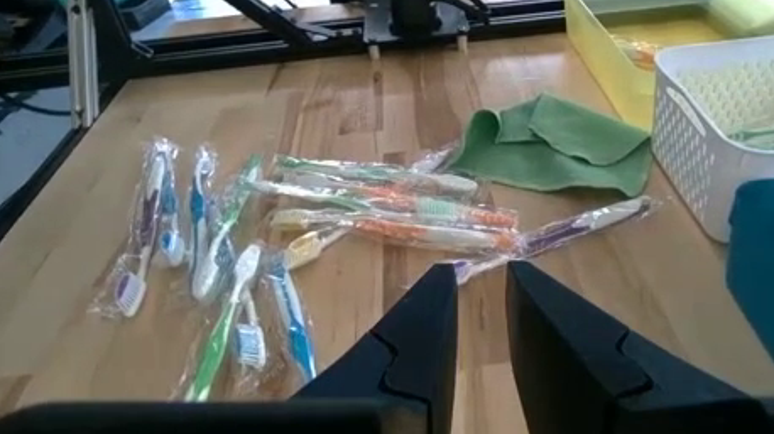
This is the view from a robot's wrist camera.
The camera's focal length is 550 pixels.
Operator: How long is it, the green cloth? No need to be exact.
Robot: 15 cm.
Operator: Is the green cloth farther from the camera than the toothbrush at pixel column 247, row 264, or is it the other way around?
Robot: The green cloth.
